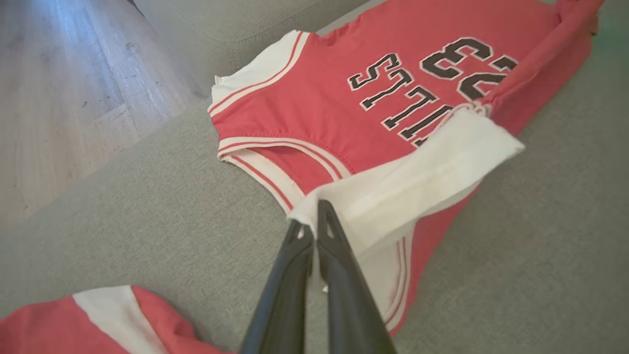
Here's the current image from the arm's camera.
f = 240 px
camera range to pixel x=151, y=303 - 16 centimeters.
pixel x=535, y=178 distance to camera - 18 centimeters.
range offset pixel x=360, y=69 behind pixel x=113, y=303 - 10 centimeters.
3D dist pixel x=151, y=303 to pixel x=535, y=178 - 30 centimeters.
